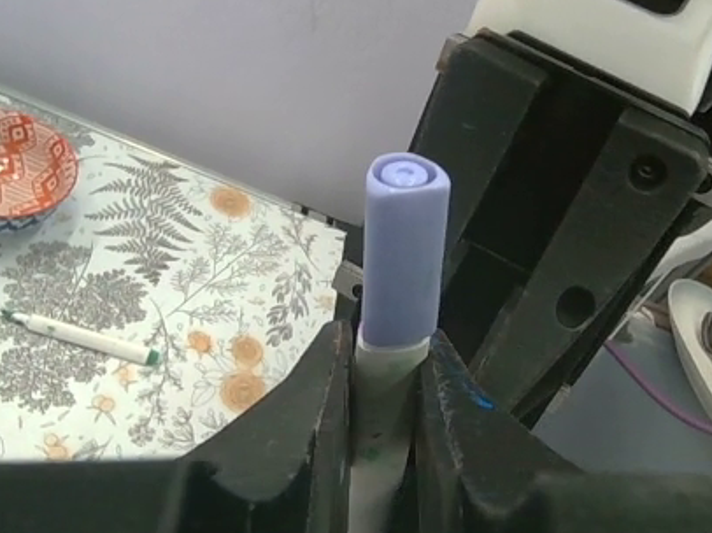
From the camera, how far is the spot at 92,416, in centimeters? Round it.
Roughly 49 centimeters
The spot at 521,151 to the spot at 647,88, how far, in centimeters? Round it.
Roughly 3 centimeters
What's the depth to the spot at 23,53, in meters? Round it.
Roughly 0.67 meters
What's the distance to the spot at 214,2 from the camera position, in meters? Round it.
Roughly 0.62 meters
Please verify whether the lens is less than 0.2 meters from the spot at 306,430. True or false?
True
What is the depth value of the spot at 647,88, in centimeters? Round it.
Roughly 16 centimeters
